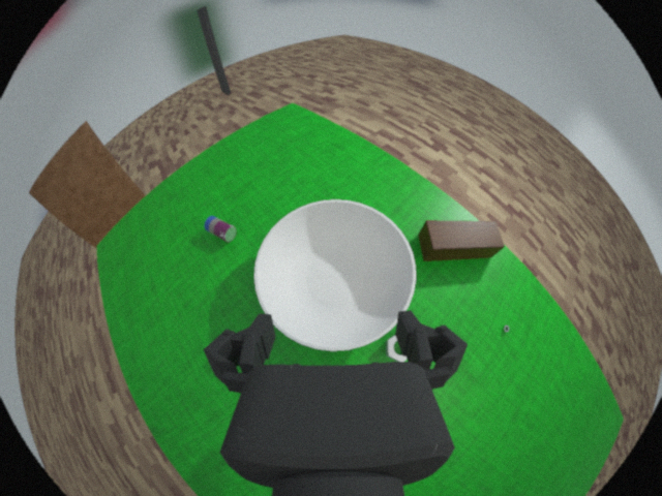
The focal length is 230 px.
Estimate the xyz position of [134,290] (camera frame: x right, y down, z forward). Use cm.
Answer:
(-35.0, 7.7, 29.0)

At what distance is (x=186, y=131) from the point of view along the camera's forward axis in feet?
5.918

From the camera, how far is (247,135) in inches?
17.94

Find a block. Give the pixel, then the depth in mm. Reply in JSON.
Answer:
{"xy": [459, 240], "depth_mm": 270}

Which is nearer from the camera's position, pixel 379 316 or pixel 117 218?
pixel 379 316

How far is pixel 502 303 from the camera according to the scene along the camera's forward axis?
26.4 centimetres

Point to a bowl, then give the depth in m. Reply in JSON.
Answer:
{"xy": [334, 275], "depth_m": 0.293}

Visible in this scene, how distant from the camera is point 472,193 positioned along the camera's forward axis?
4.201 ft

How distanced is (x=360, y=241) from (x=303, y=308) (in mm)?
117

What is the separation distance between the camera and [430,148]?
4.881ft

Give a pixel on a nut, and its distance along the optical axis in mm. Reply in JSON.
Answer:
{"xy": [390, 350], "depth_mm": 235}

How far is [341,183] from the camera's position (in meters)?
0.371

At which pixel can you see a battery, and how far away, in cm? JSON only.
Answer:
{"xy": [220, 228], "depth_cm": 30.8}

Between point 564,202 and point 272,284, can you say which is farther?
point 564,202

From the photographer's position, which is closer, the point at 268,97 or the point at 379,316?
the point at 379,316

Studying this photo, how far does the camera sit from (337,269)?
297mm

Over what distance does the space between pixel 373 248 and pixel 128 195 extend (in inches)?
57.83

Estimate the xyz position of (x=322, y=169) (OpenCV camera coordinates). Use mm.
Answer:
(-16, -140, 388)

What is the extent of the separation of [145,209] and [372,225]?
0.476m

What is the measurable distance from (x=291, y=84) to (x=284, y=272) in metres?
2.695

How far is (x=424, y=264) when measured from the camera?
0.984ft
